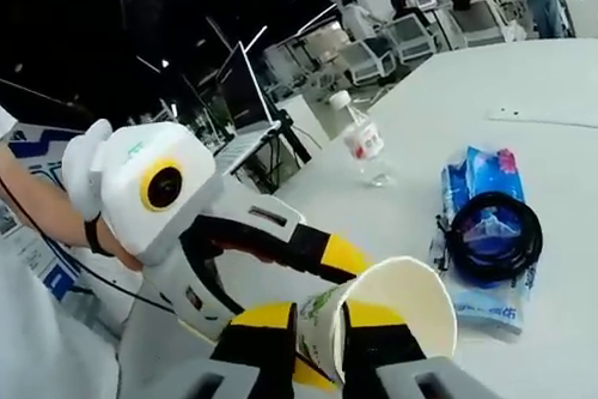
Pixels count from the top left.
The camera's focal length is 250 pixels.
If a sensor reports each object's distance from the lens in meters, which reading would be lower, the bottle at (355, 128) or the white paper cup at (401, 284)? The white paper cup
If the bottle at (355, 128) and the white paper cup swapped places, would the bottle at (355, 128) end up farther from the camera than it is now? No
